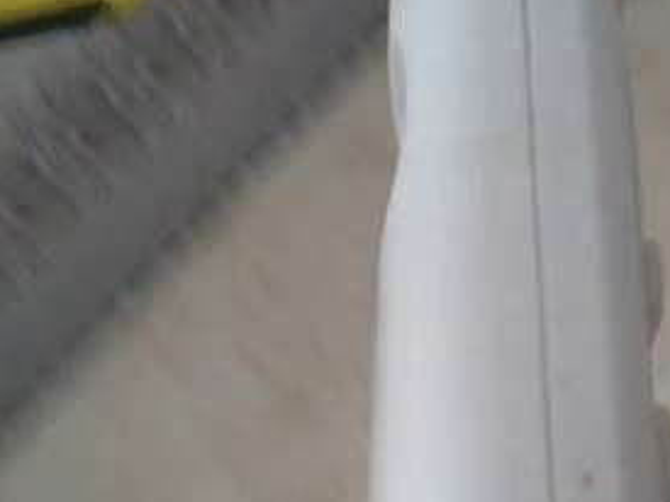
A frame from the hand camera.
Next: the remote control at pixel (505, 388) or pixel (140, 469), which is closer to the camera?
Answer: remote control at pixel (505, 388)
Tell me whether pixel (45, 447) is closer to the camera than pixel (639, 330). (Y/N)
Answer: N.
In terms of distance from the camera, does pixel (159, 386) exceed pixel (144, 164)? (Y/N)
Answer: N.
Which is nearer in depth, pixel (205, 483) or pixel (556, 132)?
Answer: pixel (556, 132)
